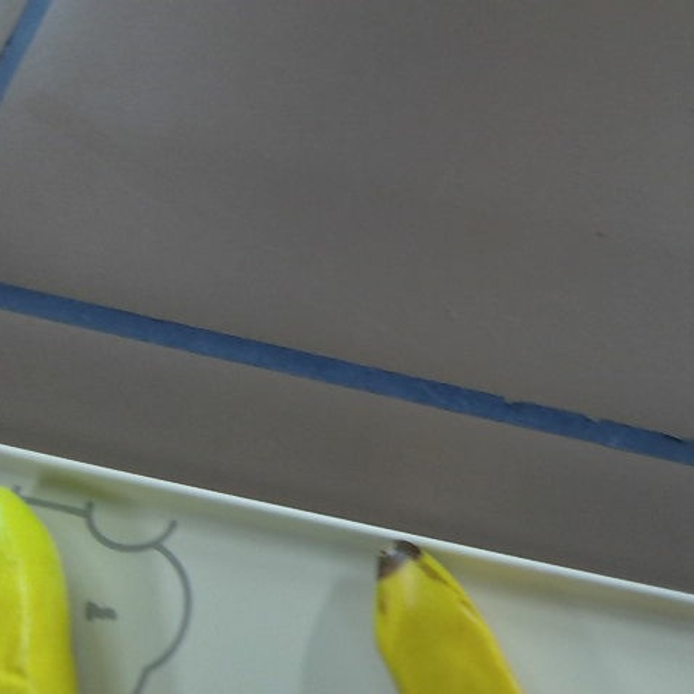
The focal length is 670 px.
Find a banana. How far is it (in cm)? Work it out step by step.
Location: (438, 647)
Opposite edges: (381, 657), (475, 608)
Size in pixels = sqrt((475 - 381)^2 + (657 - 608)^2) = 106 px
True size: about 3.1 cm
Distance from the camera = focal length * true size / size in pixels = 670 * 3.1 / 106 = 19.6 cm
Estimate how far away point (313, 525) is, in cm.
22.7
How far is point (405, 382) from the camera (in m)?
0.250
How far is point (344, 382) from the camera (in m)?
0.249
